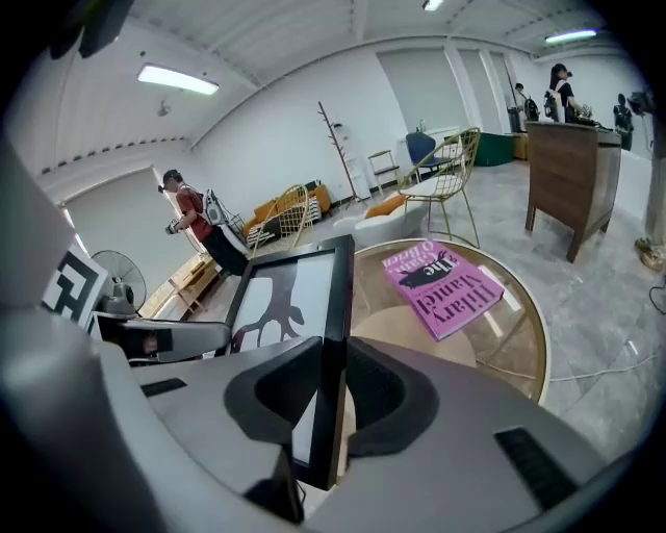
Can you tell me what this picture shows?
A gripper holds a black-framed picture near a round glass table in a bright room with chairs, a wooden desk and a few people in the background.
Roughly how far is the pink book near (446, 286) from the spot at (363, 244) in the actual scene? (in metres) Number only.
0.95
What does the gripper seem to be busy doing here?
It seems to be picking up or placing a black picture frame at the round table.
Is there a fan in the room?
Yes, there is a fan on the left side.
